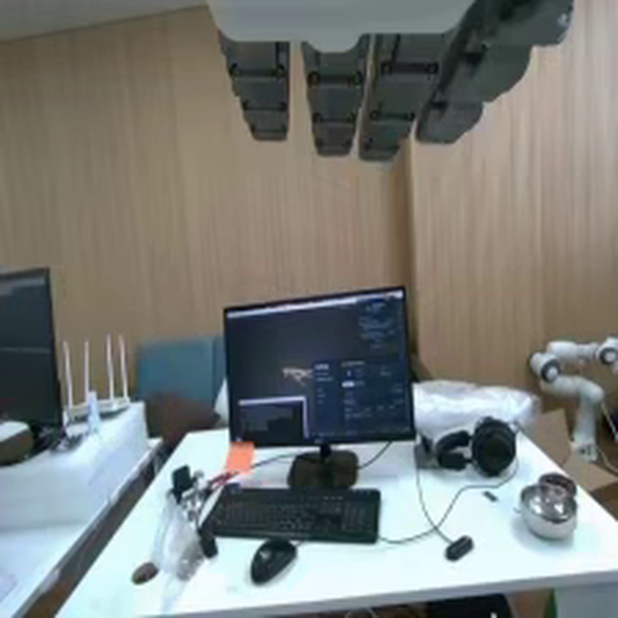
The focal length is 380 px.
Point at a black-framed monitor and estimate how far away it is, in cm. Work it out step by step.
Pixel: (324, 371)
Edge pixels: (230, 395), (409, 383)
Apparent span = √((409 - 230)² + (395 - 383)²) = 179 px
Real span ≈ 53.4 cm
Depth = focal length · real span / apparent span = 380 · 53.4 / 179 = 113.4 cm
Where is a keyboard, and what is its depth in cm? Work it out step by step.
Pixel: (326, 517)
Edge pixels: (211, 512), (376, 516)
Apparent span = √((376 - 211)² + (516 - 512)²) = 165 px
Real span ≈ 43.7 cm
Depth = focal length · real span / apparent span = 380 · 43.7 / 165 = 100.6 cm
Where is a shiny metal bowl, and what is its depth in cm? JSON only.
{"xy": [550, 511], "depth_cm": 81.7}
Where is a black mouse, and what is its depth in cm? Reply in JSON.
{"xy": [274, 555], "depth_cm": 81.2}
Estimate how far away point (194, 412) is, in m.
2.329
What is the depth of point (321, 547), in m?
0.869
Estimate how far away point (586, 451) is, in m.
2.561
